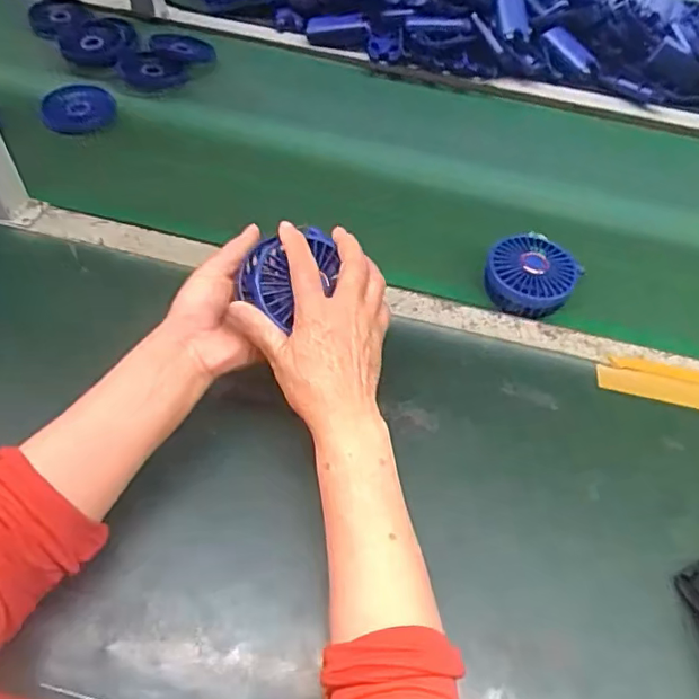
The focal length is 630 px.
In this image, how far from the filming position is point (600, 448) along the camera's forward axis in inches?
21.78

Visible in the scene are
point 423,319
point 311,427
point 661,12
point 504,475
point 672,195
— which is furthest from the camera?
point 661,12

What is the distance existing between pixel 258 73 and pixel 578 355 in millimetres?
586

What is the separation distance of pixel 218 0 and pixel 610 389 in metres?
0.781

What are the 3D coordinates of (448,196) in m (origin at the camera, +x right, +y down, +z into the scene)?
(0.120, -0.186, 0.768)

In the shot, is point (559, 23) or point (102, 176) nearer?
point (102, 176)

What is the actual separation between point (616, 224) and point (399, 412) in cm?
38.1

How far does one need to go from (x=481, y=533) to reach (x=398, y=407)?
4.96 inches

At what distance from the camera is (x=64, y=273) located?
0.629m

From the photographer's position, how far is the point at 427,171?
0.781m

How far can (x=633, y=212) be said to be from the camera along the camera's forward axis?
74.2cm

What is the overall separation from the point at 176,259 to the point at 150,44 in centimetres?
38.0

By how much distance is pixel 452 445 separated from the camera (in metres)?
0.552

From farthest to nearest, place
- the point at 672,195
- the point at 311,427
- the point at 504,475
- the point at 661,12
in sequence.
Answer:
the point at 661,12
the point at 672,195
the point at 504,475
the point at 311,427

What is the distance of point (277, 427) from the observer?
56.9 cm

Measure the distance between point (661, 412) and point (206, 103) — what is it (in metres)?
0.655

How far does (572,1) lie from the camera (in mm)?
900

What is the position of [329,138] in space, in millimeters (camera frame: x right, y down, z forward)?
(-25, -270, 806)

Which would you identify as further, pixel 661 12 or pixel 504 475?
pixel 661 12

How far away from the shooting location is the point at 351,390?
0.452m

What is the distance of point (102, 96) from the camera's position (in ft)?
2.620

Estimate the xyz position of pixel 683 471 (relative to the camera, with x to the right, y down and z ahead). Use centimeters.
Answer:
(28.8, 10.5, 54.3)

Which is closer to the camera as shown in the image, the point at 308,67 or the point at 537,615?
the point at 537,615
